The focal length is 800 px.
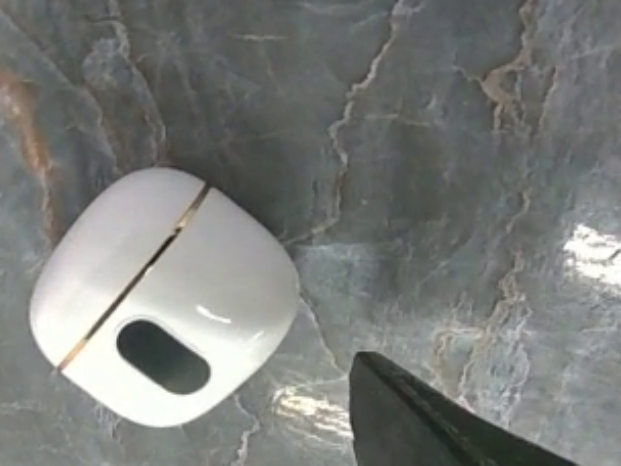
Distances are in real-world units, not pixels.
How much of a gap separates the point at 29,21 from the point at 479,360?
0.109 meters

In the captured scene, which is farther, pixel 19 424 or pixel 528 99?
pixel 19 424

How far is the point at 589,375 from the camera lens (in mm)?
161

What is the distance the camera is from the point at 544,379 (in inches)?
6.44

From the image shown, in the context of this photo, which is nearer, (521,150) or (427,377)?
(521,150)

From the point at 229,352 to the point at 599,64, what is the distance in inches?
3.04

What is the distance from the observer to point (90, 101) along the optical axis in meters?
0.151

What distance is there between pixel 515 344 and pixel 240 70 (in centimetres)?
7.4

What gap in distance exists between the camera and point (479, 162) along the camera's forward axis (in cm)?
14.5

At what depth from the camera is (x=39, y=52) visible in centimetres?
14.8

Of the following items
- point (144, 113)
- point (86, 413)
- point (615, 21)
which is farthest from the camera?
point (86, 413)

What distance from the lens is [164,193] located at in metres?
0.141

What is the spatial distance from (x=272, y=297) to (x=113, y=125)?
0.151ft

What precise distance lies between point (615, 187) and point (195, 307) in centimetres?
7.4

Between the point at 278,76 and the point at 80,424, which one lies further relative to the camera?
the point at 80,424

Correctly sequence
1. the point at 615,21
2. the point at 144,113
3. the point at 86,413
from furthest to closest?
the point at 86,413
the point at 144,113
the point at 615,21

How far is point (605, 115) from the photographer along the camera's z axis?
0.451ft

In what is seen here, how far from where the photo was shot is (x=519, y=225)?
149mm

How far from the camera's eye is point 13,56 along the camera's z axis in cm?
14.9

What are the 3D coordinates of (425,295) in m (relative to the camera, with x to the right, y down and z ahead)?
(0.022, 0.012, 0.159)

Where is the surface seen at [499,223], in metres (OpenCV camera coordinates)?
(0.033, -0.002, 0.149)

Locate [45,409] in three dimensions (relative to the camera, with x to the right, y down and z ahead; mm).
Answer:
(-67, 45, 195)

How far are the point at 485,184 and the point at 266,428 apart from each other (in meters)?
0.076
